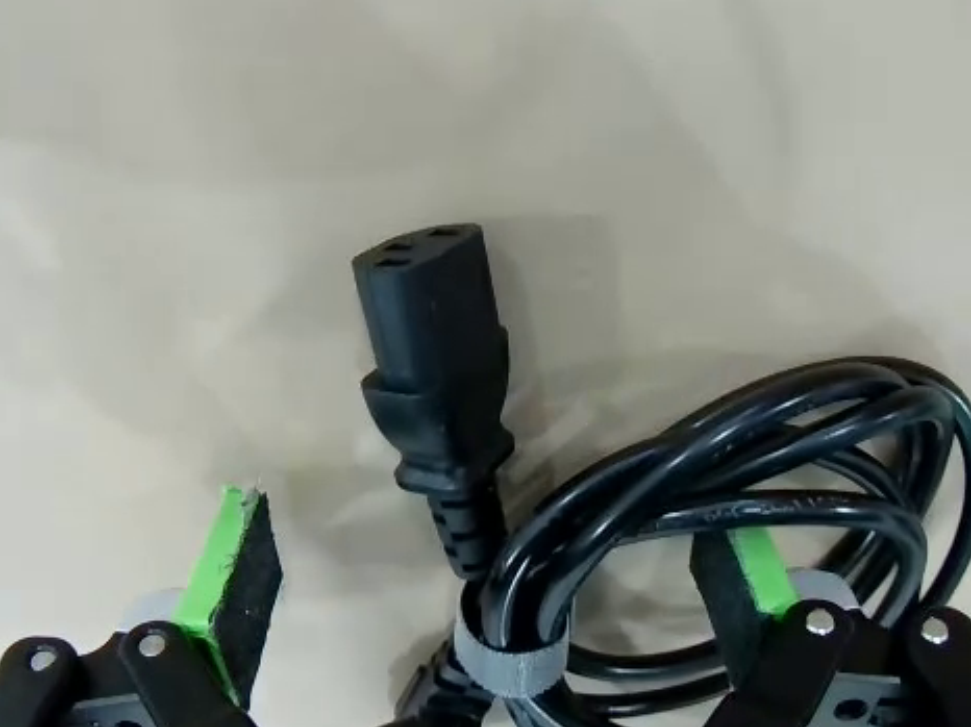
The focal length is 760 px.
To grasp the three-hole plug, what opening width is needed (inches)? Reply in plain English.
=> Best guess: 0.9 inches.
